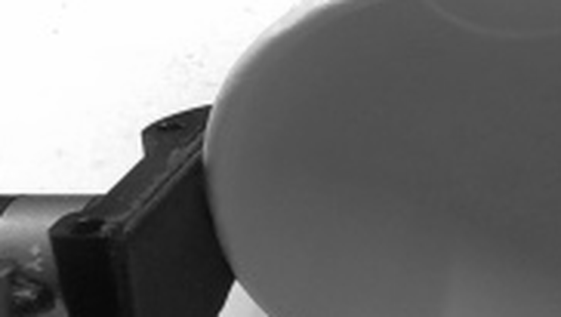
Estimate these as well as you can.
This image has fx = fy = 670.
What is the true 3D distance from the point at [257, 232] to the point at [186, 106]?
I'd say 27.5 cm.

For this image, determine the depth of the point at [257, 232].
9.0 cm.

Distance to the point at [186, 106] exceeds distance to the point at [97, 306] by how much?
Roughly 28.3 cm farther from the camera.

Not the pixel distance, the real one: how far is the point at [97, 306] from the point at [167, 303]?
The distance is about 0.9 cm.

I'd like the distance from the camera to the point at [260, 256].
About 9.1 cm from the camera.

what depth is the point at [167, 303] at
Roughly 8.3 cm from the viewpoint.

